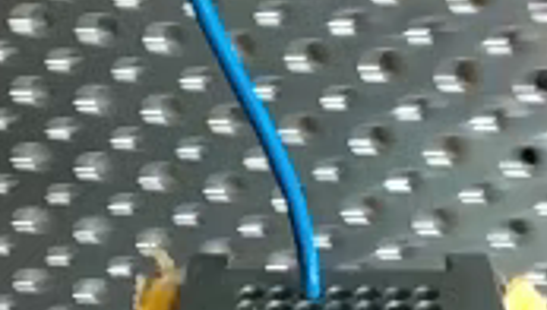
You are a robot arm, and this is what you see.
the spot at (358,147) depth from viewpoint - 10.0in
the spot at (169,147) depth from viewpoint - 10.6in
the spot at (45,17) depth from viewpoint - 10.7in
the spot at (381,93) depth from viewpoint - 9.7in
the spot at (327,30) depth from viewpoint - 9.7in
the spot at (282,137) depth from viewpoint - 10.2in
